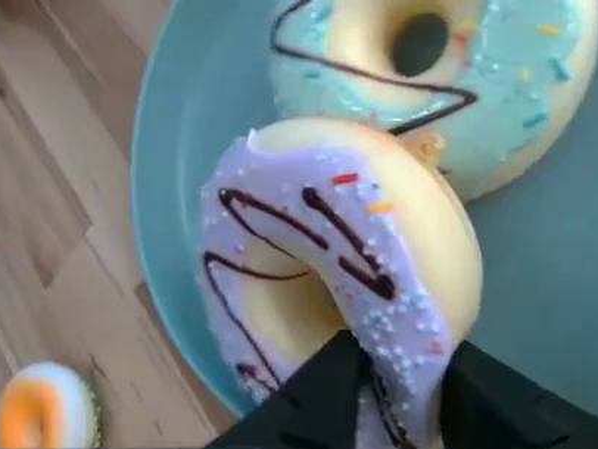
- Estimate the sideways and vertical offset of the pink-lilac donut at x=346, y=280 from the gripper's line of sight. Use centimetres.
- 1.2 cm left, then 2.0 cm up
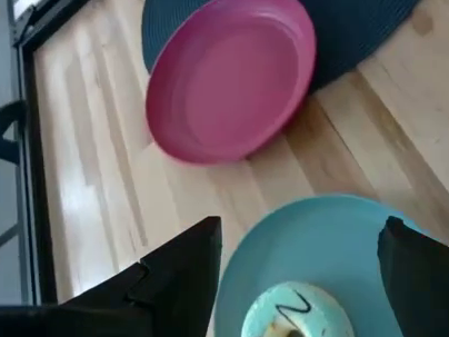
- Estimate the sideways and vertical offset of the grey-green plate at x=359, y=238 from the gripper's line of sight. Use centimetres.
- 5.5 cm right, then 8.3 cm down
